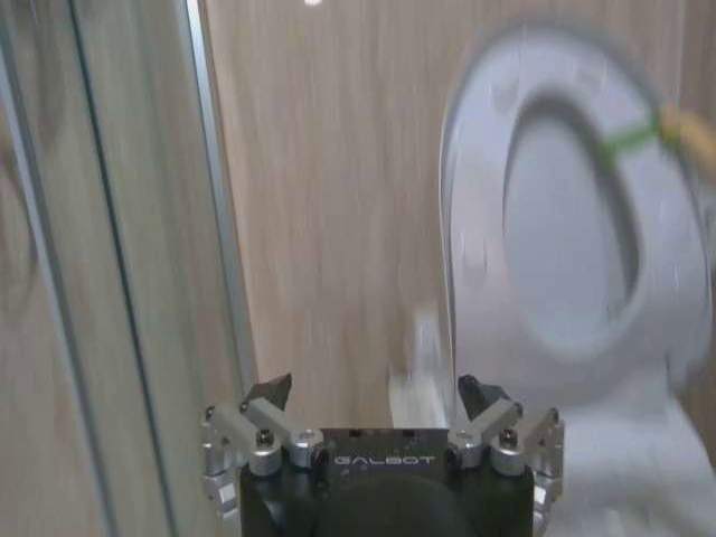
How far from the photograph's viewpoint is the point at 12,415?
87.1 centimetres

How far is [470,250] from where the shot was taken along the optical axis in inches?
20.91

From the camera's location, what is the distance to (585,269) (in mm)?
597

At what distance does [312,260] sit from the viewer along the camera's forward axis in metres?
0.885

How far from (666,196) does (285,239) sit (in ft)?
2.379

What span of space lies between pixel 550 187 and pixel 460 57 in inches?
14.41

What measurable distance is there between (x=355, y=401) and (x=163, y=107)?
2.144 feet

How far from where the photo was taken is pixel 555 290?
59.7 cm

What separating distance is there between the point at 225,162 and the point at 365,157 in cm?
32.7

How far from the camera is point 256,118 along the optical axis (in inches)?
32.73

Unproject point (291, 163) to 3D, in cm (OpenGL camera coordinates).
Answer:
(-16.9, 19.4, -85.2)

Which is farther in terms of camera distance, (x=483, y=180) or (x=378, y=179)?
(x=378, y=179)

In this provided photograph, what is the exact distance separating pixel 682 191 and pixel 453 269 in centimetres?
35.1

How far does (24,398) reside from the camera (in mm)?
867

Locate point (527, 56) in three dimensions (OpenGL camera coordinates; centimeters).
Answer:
(26.0, 25.7, -56.8)

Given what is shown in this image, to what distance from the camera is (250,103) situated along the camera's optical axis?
0.825m

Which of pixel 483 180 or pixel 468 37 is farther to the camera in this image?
pixel 468 37

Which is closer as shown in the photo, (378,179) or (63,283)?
(63,283)

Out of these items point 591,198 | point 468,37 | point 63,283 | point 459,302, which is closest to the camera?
point 63,283

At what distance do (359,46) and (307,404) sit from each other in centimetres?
66.7

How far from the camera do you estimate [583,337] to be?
57.7 centimetres

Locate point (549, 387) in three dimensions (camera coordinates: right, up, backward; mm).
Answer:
(289, -132, -556)

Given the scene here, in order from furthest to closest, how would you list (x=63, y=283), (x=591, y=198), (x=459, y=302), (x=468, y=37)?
1. (x=468, y=37)
2. (x=591, y=198)
3. (x=459, y=302)
4. (x=63, y=283)
